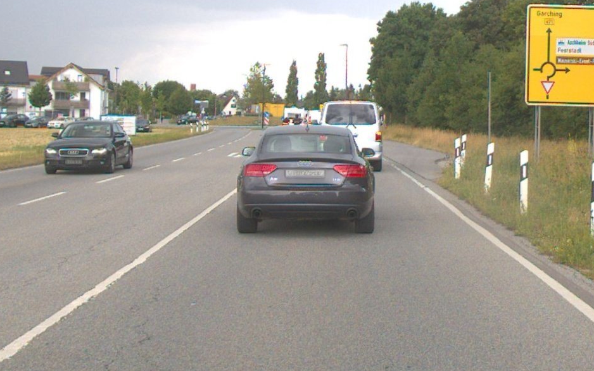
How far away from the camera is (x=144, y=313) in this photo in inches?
324

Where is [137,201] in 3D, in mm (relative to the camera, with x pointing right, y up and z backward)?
(-2907, -274, -19203)

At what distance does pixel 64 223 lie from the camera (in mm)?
15480

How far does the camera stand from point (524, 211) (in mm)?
16339

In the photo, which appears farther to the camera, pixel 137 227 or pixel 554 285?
pixel 137 227

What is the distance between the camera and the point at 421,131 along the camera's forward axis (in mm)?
71768

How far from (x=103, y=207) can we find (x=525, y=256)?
8849 millimetres

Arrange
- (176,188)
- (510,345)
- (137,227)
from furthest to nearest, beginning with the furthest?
(176,188) > (137,227) > (510,345)

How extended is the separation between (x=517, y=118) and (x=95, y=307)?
54730 mm

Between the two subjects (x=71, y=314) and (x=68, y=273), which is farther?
(x=68, y=273)

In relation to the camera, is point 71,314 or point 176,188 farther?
point 176,188

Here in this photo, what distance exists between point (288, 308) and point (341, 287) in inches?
41.9

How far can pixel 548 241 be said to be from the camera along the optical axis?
12281 mm

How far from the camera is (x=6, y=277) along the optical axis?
1013cm

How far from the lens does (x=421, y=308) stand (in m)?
8.13

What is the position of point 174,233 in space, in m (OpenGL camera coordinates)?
(-1.60, -0.59, -13.68)

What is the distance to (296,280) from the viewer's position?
959 cm

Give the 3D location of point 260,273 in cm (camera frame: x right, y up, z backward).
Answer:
(-35, -82, -1018)

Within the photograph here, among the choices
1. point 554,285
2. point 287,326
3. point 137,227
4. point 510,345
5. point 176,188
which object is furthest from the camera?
point 176,188

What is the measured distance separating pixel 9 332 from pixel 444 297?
3457mm

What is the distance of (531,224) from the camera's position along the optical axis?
45.0 ft

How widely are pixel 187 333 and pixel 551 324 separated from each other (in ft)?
8.69

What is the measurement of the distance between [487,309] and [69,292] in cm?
368
